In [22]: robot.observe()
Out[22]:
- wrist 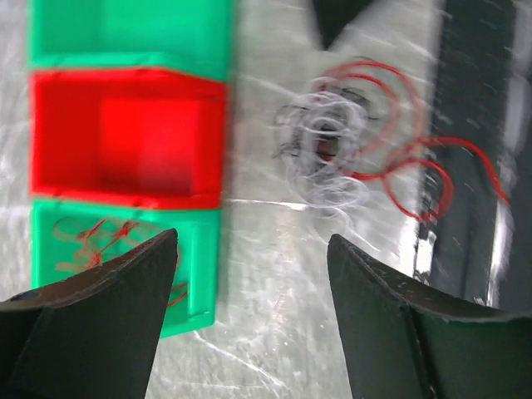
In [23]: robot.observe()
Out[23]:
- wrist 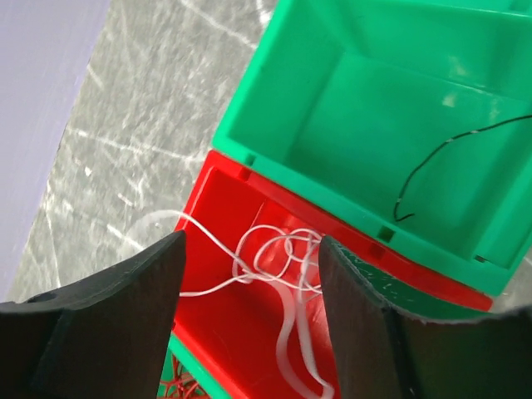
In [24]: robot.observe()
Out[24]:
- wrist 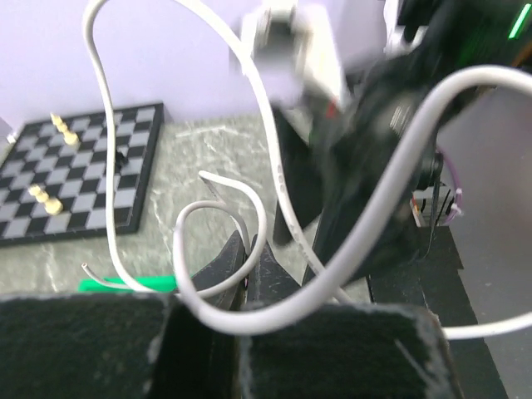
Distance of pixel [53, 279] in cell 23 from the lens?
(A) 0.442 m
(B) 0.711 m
A
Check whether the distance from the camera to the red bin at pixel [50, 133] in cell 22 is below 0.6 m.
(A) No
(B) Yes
B
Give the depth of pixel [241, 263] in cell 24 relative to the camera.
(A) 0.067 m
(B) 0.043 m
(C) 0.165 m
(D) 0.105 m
D
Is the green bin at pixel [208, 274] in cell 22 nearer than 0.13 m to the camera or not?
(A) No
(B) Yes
A
